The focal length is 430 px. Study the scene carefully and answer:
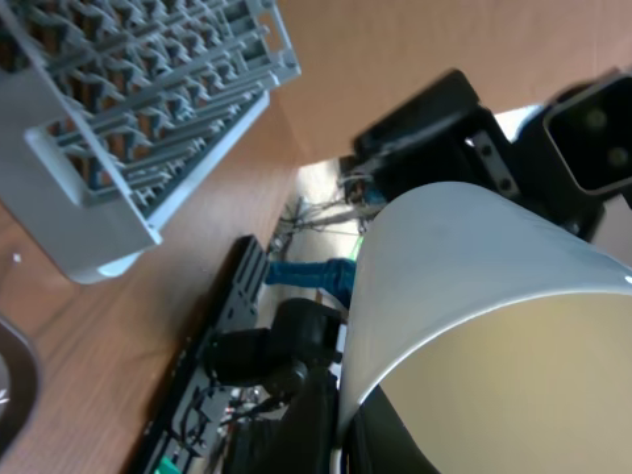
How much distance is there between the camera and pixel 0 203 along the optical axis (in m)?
0.33

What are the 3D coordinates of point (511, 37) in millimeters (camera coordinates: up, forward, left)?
(345, 720, -339)

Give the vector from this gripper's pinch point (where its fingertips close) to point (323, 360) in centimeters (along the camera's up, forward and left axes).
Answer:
(-8.7, 32.6, -0.4)

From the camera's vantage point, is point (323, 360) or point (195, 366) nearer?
point (323, 360)

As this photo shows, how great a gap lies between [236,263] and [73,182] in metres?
0.30

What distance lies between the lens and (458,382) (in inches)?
4.65

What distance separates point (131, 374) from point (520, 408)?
0.39 metres

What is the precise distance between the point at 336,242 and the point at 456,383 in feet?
10.28

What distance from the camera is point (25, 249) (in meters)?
0.34

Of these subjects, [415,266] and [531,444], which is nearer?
[415,266]

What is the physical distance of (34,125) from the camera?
0.954ft

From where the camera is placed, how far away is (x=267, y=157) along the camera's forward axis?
0.78m

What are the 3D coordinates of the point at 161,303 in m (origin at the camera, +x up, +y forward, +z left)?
(-0.072, 0.468, 0.166)

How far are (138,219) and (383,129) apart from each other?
0.22m

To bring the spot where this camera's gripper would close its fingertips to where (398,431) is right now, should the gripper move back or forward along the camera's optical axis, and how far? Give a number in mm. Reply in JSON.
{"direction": "back", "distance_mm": 31}

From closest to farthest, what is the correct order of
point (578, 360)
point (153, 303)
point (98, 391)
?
point (578, 360) < point (98, 391) < point (153, 303)

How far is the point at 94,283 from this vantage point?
0.40 m

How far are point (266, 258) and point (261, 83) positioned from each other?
10.41 inches

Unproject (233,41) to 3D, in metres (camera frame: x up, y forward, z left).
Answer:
(0.271, 0.597, 0.113)

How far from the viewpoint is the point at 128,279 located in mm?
432

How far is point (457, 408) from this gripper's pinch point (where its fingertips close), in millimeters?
42

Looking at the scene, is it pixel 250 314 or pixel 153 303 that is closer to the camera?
pixel 153 303

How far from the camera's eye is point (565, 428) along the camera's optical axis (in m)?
0.10

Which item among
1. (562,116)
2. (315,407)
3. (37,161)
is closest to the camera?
(315,407)

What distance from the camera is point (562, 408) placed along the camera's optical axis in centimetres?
10.2

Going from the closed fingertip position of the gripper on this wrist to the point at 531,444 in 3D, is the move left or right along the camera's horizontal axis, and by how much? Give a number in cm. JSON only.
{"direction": "right", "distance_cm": 5.0}

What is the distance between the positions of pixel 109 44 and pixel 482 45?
600 mm
